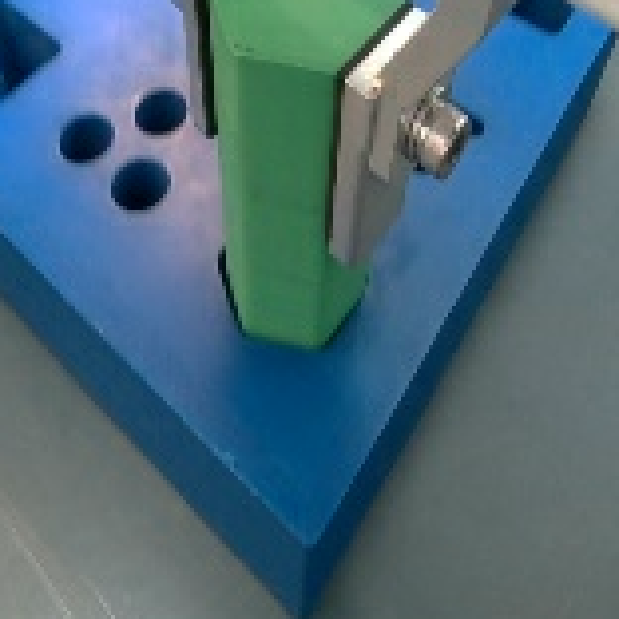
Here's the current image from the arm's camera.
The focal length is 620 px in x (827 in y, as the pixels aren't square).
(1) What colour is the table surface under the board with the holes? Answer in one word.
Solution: Grey
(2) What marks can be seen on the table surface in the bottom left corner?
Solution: Faint pale scratch-like lines
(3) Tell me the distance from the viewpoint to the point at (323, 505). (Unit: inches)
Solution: Roughly 6.1 inches.
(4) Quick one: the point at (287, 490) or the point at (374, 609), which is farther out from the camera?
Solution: The point at (374, 609) is further.
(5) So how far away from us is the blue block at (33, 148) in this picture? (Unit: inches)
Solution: Its depth is about 7.9 inches.
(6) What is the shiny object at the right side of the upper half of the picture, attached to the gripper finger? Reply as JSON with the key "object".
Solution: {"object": "metal bolt"}
